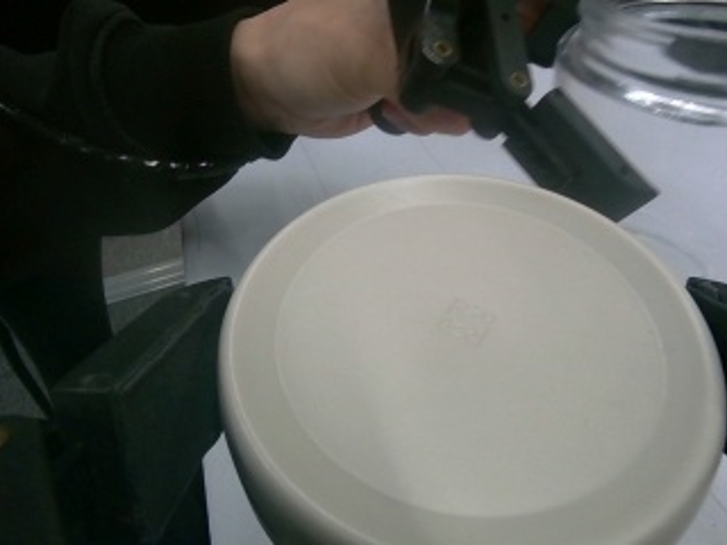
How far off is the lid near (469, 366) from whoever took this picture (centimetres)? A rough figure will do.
7 cm
